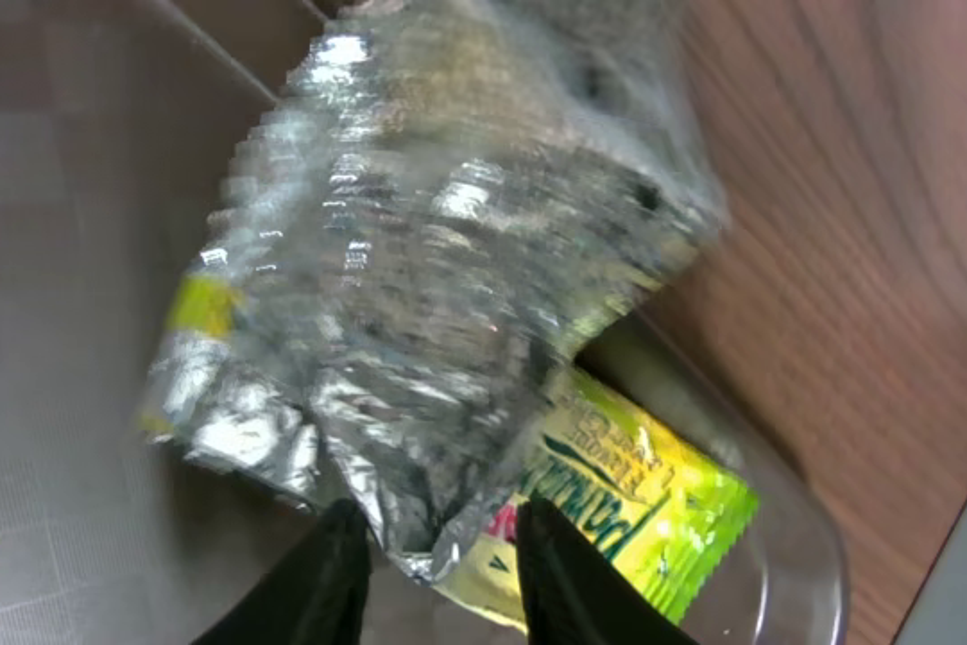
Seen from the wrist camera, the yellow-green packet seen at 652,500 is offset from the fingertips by 2 inches to the right.
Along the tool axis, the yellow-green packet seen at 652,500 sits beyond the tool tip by 1 inch.
